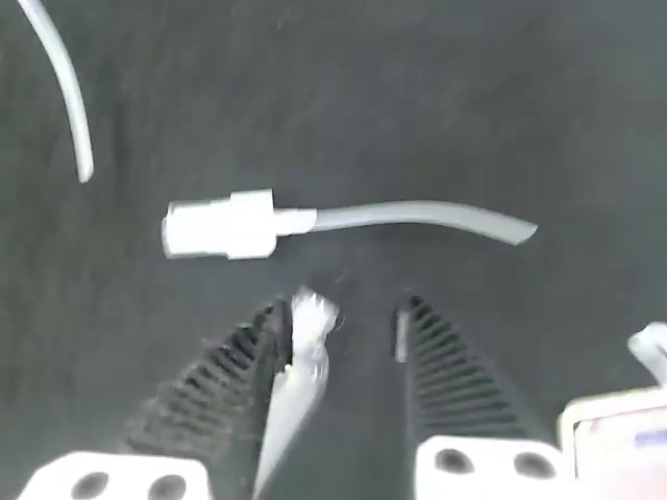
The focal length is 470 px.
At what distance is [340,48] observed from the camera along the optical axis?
213 mm

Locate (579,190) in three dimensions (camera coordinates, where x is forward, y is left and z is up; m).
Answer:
(0.227, -0.121, 0.026)

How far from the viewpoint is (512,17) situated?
0.23 meters

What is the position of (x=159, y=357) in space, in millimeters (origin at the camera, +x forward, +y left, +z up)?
(197, 70, -47)

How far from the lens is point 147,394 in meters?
0.20

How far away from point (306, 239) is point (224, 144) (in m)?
0.05

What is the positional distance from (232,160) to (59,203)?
0.234 feet

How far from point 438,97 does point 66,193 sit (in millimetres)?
167

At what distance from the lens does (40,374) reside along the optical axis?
7.48 inches

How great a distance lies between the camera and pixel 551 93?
8.93 inches

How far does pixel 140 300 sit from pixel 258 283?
0.161 ft

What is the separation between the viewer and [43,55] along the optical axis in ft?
0.63

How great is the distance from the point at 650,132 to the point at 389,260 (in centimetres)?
14.7

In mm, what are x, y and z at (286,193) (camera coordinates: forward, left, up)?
(207, 18, 22)

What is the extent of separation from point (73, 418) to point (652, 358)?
0.871 feet

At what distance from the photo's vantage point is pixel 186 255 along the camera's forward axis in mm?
199

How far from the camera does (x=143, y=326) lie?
0.644 feet

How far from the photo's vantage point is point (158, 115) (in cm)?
19.9
